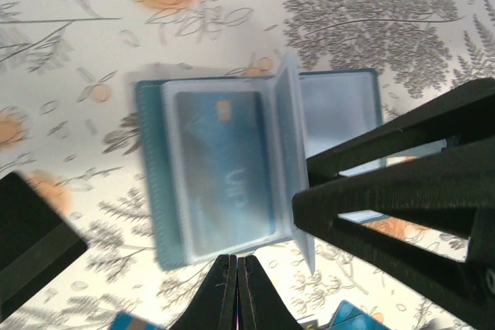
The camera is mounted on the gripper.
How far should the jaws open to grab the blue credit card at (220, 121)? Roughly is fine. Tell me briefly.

For the blue credit card at (220, 121), the width is 50 mm.

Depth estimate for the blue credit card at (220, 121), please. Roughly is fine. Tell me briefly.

The distance between the lens and the blue credit card at (220, 121) is 173 mm.

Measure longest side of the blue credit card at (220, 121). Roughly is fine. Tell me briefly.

The estimated length of the blue credit card at (220, 121) is 93 mm.

